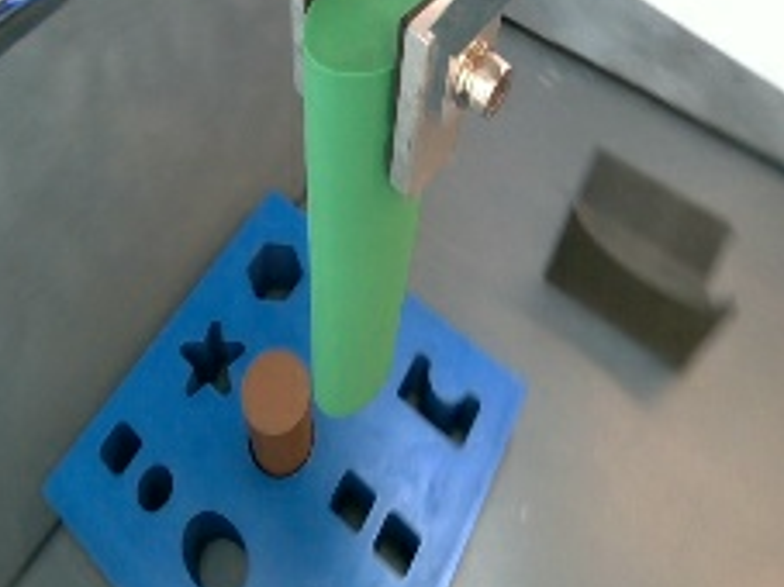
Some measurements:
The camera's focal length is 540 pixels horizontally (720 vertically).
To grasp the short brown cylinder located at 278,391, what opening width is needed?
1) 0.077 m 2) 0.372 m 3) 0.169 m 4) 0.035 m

4) 0.035 m

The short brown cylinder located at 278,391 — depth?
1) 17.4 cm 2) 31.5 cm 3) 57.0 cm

2) 31.5 cm

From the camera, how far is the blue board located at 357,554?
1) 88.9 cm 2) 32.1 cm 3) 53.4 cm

2) 32.1 cm

